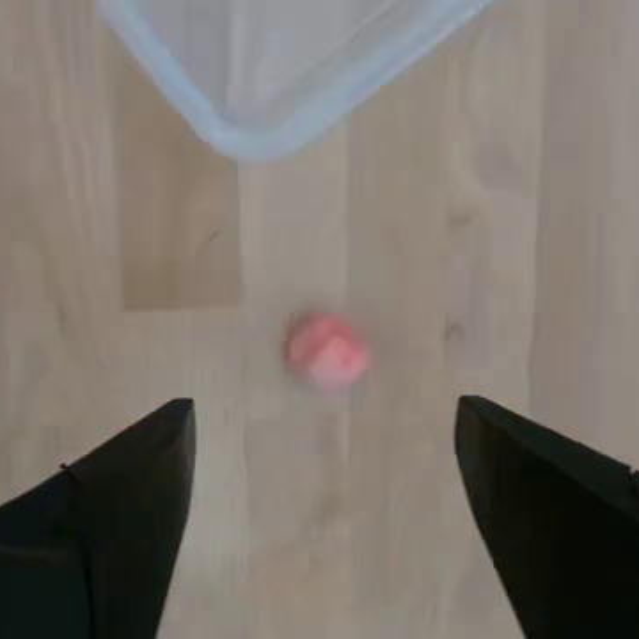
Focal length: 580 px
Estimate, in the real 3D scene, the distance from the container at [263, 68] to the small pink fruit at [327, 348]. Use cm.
approximately 11.4 centimeters
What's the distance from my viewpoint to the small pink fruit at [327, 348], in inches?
approximately 9.1 inches
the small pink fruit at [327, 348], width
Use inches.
approximately 1.3 inches
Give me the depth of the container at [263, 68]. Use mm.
approximately 226 millimeters
